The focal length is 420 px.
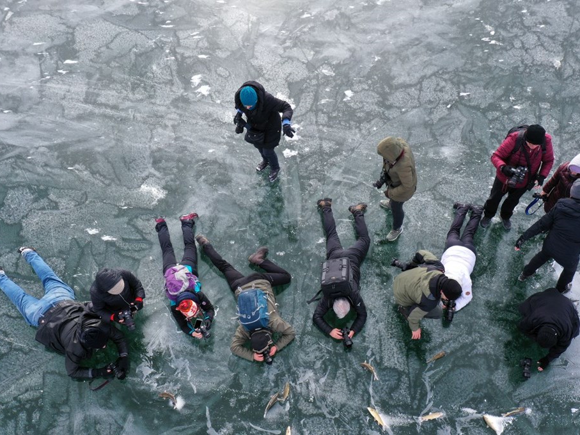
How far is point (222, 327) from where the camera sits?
5037mm

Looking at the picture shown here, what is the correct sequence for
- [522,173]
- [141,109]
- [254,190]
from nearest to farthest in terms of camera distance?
[522,173] → [254,190] → [141,109]

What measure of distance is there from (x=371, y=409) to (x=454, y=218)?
107 inches

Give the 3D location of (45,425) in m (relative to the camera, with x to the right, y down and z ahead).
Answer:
(-2.59, 2.20, 4.60)

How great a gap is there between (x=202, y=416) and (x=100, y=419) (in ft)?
3.56

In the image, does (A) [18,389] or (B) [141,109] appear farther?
(B) [141,109]

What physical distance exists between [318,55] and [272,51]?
0.89 metres

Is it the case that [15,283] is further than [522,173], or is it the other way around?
[15,283]

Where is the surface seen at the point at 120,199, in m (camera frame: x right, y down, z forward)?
(-2.45, -0.25, 6.24)

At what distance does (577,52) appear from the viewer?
24.5ft

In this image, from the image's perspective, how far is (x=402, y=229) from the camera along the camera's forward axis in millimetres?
5571

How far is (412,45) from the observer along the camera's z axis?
790cm

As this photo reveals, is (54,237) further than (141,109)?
No

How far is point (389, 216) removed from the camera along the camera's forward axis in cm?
574

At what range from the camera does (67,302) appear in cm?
491

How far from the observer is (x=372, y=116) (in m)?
6.89

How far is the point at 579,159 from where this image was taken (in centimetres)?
431

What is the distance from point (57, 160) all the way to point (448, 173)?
19.7 ft

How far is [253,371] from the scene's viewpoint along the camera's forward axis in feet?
15.5

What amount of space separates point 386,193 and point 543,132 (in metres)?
1.73

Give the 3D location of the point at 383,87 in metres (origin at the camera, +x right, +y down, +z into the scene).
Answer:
(1.65, -2.29, 7.27)

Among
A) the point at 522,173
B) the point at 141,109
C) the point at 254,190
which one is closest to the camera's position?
the point at 522,173

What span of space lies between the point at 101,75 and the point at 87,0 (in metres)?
2.79
